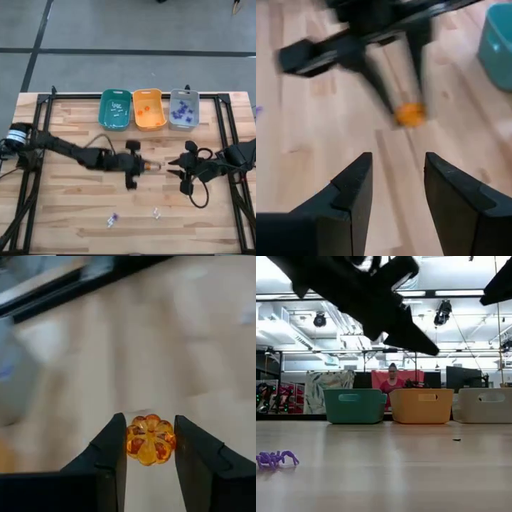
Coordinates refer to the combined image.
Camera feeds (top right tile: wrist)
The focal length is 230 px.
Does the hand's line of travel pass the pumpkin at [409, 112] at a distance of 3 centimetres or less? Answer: Yes.
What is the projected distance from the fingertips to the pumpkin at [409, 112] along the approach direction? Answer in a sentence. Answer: The pumpkin at [409, 112] is 9.2 centimetres ahead.
